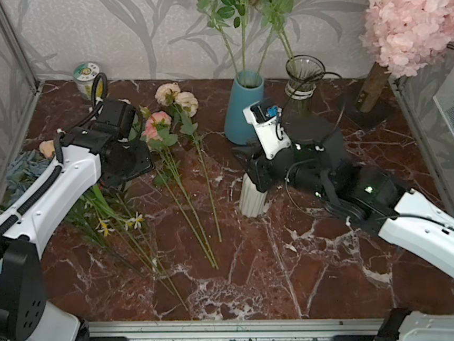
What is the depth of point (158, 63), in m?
1.217
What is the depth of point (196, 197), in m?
0.972
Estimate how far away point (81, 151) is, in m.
0.586
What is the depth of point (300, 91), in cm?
99.3
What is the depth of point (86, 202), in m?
0.865
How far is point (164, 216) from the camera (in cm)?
94.4
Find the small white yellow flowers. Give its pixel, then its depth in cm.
(101, 228), 85.4 cm
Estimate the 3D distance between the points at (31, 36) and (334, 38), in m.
0.894
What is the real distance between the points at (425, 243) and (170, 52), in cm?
87.9
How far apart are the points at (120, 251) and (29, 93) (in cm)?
65.9
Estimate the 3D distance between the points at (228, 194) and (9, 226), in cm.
60.5
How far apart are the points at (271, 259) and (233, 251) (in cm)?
8.8
